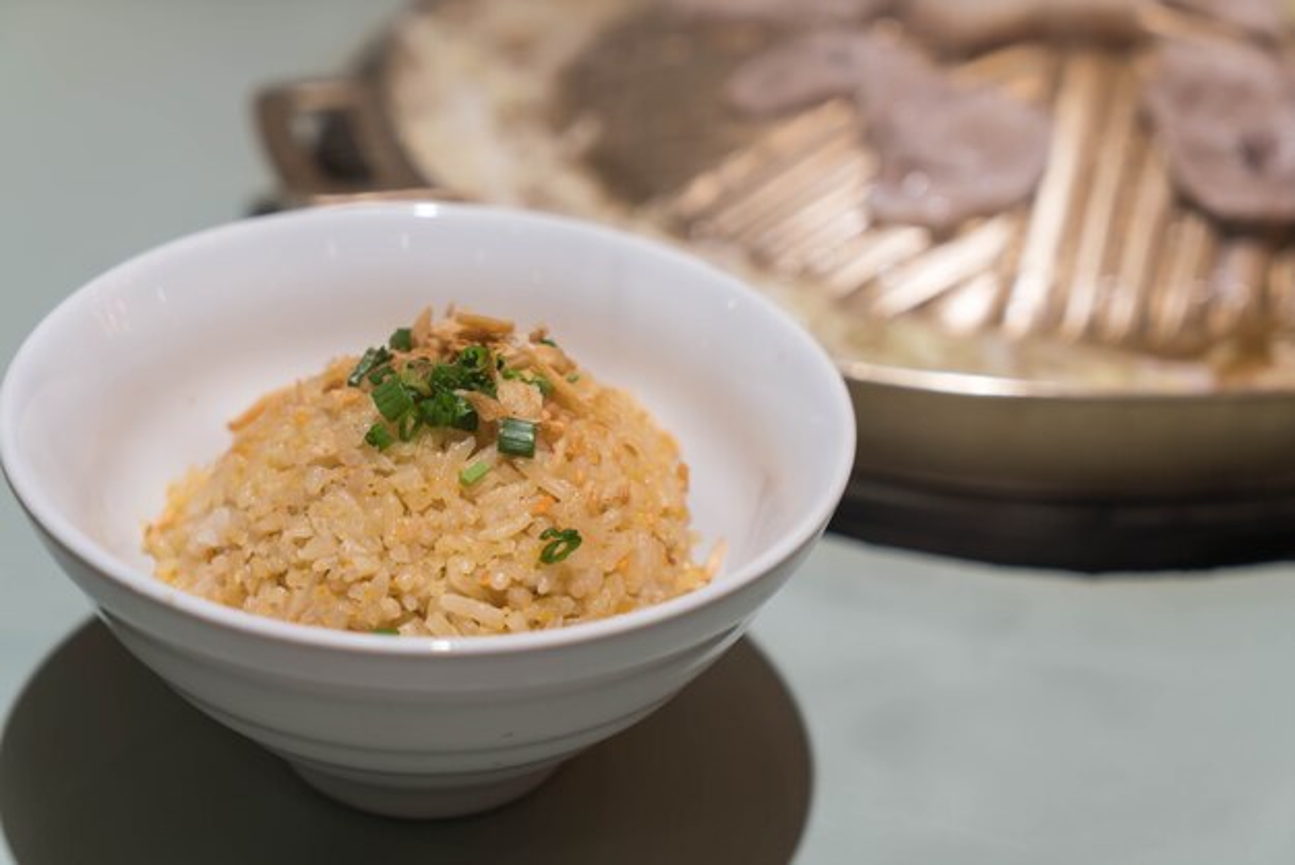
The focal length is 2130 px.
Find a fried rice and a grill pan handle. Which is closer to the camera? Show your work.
Fried rice: pixel (439, 495), depth: about 30.5 cm
Grill pan handle: pixel (336, 145), depth: about 46.9 cm
Depths: 30.5 < 46.9
Closer to the camera: fried rice
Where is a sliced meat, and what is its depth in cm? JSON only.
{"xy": [907, 123], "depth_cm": 46.0}
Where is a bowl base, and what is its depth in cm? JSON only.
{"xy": [423, 789], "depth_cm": 30.4}
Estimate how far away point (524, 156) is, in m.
0.46
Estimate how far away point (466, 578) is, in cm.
29.9
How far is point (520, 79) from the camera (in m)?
0.49
